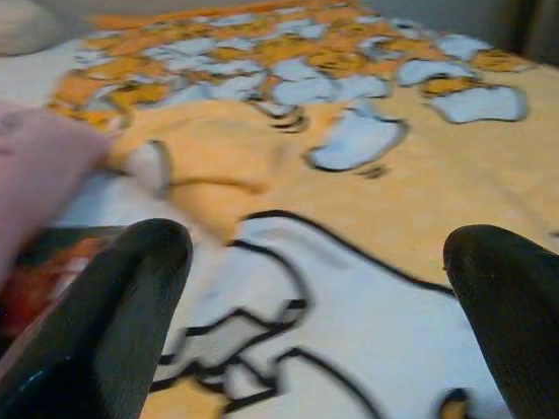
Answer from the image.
In this image, the depth of the point at [428, 396] is roughly 20.1 cm.
The point at [276, 169] sits 37.3 cm from the camera.
Of the point at [60, 126] and the point at [545, 319], the camera is farther from the point at [60, 126].
